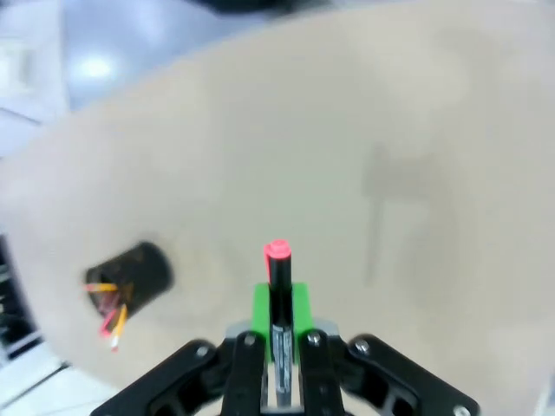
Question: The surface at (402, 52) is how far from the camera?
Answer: About 243 millimetres

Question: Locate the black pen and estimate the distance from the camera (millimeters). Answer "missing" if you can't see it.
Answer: (277, 312), 139 millimetres

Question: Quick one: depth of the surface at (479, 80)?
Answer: About 224 millimetres

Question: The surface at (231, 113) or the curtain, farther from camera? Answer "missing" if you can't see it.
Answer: missing

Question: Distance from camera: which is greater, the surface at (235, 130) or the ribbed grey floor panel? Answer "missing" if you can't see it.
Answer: missing

